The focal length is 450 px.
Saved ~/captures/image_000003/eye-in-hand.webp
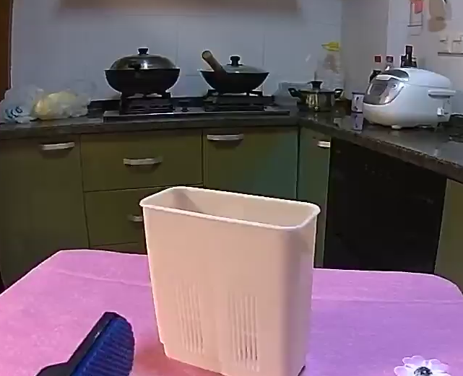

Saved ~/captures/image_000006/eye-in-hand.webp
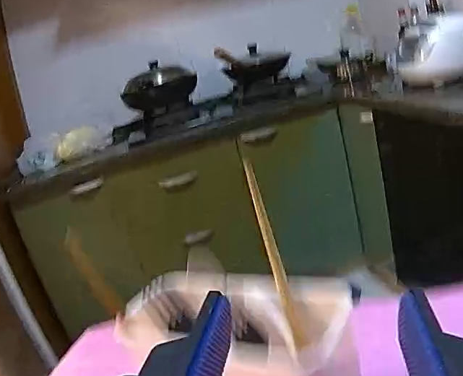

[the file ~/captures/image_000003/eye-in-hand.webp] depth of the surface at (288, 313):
0.33 m
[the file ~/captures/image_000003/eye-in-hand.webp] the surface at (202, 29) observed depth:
2.13 m
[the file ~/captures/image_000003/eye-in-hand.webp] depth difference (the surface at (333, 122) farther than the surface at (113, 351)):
1.55 m
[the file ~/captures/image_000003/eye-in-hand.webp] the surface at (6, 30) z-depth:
1.83 m
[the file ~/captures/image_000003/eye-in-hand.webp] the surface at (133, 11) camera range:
2.02 m
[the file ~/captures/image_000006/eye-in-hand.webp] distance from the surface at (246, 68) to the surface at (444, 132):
0.92 m
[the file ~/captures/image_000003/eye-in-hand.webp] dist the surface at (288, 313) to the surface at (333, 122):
1.40 m
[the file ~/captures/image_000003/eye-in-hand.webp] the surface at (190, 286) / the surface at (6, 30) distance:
1.98 m
